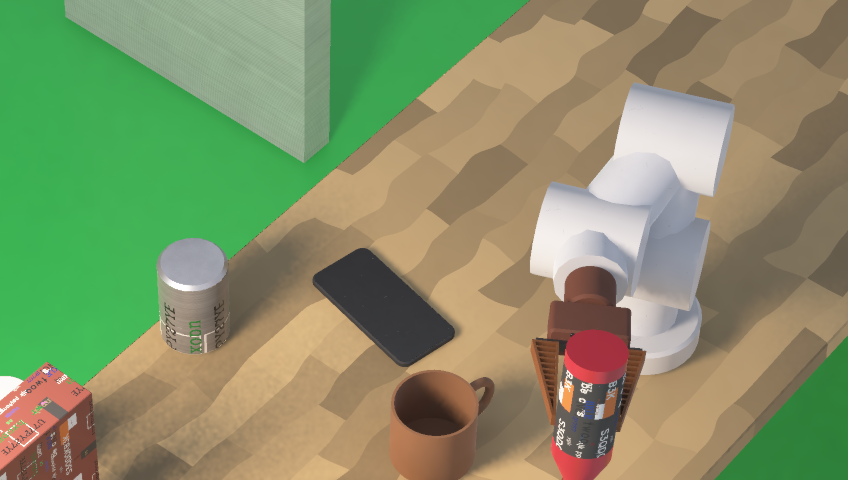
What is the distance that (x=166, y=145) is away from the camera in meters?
4.127

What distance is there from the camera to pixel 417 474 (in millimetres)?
2823

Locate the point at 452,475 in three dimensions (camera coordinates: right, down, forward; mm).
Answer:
(29, 239, 2828)

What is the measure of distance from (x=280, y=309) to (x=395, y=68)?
1317mm

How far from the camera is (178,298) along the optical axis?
2.870 metres

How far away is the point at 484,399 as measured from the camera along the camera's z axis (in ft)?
9.411

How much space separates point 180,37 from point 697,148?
1.487m

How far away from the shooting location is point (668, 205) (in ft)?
9.291

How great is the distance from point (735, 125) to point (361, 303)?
0.514 metres

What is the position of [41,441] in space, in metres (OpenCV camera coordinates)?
(-0.355, 0.187, 2.583)

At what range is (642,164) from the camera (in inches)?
110.36

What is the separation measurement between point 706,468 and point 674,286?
191mm

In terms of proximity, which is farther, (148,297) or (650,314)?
(148,297)

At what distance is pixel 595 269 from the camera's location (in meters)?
2.747

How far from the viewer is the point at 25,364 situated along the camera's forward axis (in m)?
3.838

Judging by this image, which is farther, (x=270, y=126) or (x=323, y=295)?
(x=270, y=126)

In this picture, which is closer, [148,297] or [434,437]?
[434,437]
